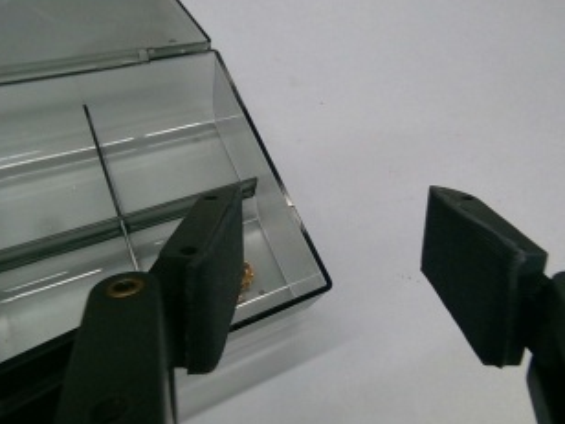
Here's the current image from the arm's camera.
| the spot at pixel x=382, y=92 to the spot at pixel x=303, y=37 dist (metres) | 0.06 |
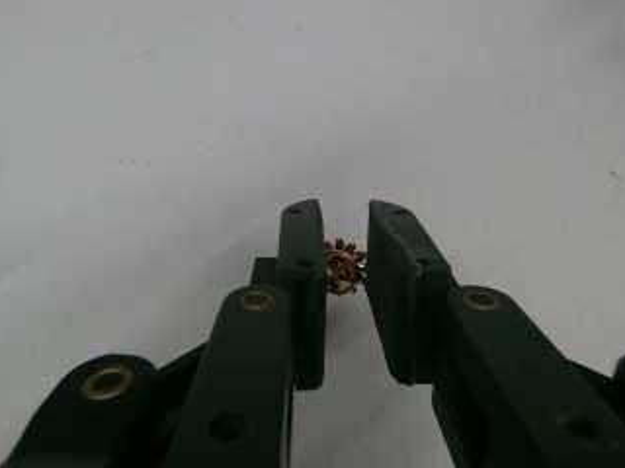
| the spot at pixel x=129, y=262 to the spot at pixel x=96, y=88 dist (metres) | 0.07 |
